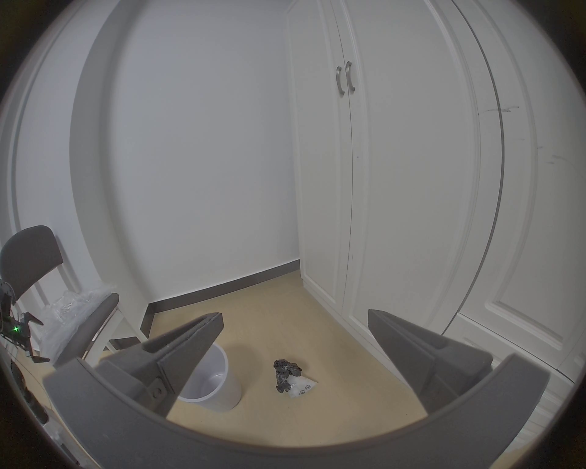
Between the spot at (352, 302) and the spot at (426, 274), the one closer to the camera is the spot at (426, 274).
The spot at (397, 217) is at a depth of 376 mm.
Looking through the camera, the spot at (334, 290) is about 720 mm away.
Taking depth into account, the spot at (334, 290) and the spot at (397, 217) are 473 mm apart.
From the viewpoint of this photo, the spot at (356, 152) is 437 mm away.
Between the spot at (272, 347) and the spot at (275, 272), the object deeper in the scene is the spot at (275, 272).
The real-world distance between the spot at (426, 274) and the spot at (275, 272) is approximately 991 mm.
